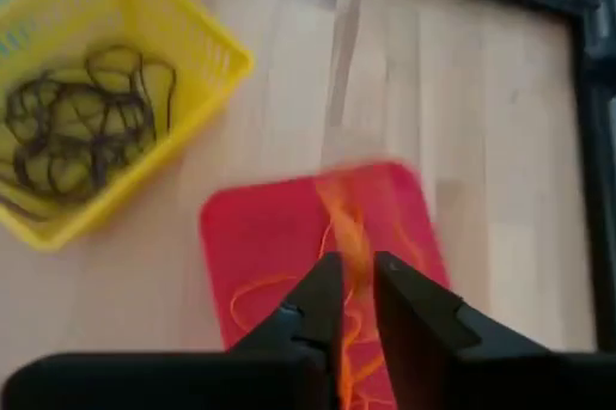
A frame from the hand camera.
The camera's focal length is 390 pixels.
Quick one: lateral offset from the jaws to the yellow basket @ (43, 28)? Roughly 6.6 inches left.
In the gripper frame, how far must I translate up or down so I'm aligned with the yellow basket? Just 3.0 inches up.
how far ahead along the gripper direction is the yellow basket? Roughly 5.9 inches.
